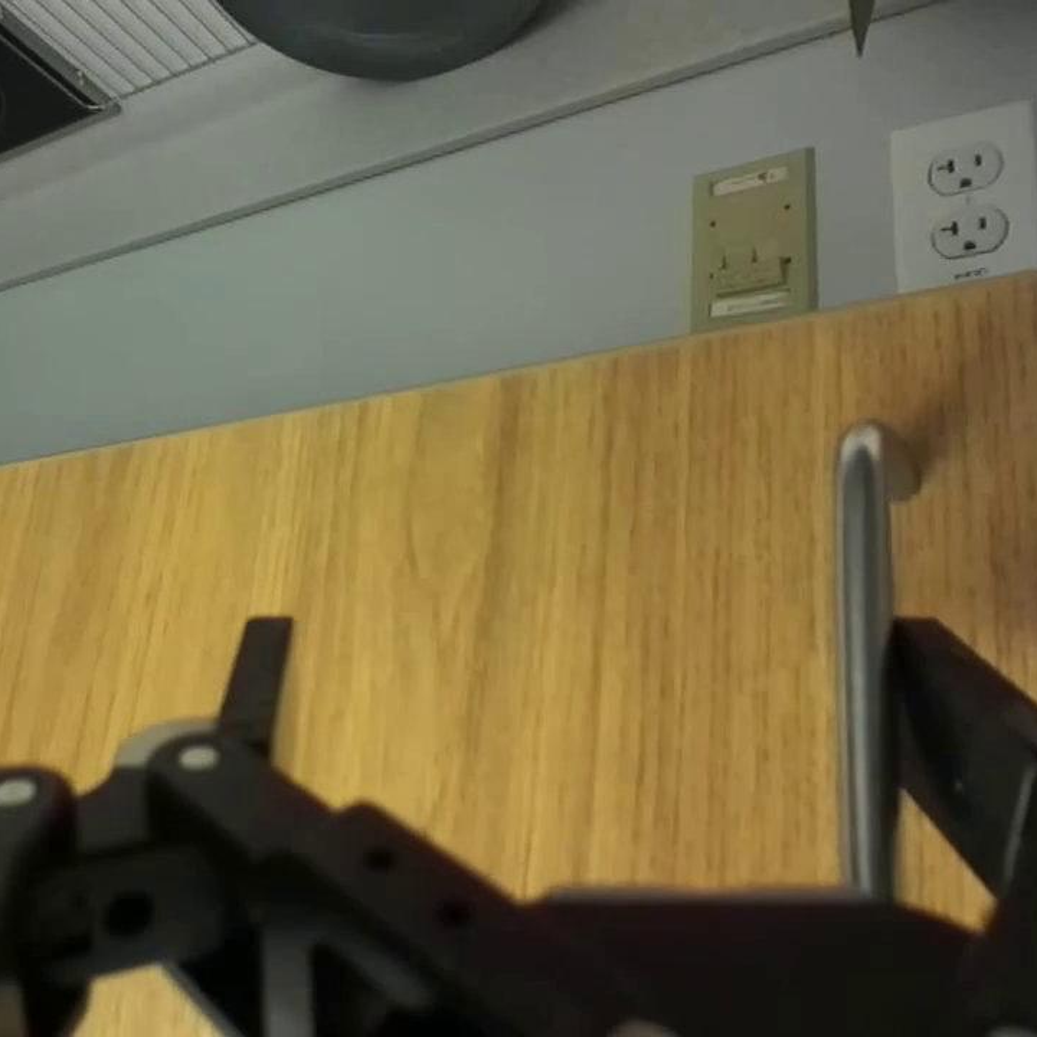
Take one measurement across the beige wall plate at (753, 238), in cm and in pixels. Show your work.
Physical size: about 7.3 cm
Opposite edges: (692, 241), (815, 239)
Size in pixels = sqrt((815 - 692)^2 + (241 - 239)^2) = 123 px
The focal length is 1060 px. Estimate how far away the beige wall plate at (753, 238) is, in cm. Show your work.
Depth = focal length * physical size / size in pixels = 1060 * 7.3 / 123 = 62.9 cm
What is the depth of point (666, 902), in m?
0.096
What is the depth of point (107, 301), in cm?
100.0
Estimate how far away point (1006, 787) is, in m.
0.125
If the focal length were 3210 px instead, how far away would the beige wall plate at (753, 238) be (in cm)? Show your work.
Depth = focal length * physical size / size in pixels = 3210 * 7.3 / 123 = 190.5 cm
